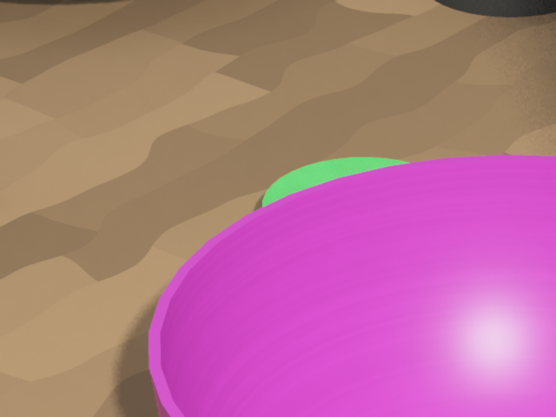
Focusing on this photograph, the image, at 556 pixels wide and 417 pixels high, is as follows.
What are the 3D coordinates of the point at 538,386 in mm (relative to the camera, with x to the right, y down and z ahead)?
(76, 52, 656)

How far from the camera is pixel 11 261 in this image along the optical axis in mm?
775

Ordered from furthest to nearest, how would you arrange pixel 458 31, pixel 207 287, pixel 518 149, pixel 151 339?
pixel 458 31 > pixel 518 149 > pixel 207 287 > pixel 151 339

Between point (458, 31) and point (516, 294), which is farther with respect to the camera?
point (458, 31)

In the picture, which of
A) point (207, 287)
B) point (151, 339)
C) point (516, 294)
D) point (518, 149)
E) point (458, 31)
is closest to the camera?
point (151, 339)

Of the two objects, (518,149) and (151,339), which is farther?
(518,149)

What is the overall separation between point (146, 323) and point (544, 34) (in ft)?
0.877

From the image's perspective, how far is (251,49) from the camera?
0.923 metres

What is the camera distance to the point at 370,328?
0.652 metres

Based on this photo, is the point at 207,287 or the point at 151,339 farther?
the point at 207,287

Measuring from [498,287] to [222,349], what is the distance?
0.092 metres

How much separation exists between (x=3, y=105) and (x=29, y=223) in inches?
3.89

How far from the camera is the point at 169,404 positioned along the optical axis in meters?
0.543

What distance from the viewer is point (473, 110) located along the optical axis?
86.7 cm

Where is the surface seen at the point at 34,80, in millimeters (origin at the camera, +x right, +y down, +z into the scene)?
(-98, -51, 904)

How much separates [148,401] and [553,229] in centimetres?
13.8

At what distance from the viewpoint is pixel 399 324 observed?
65.5 cm

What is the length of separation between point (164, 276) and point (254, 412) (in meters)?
0.148

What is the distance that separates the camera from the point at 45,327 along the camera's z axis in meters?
0.736

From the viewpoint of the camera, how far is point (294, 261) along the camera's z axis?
638mm

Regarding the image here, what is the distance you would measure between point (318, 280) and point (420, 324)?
3.6 cm

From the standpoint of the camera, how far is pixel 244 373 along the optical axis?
0.623 meters

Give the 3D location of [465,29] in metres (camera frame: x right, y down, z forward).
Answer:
(0.078, -0.074, 0.933)
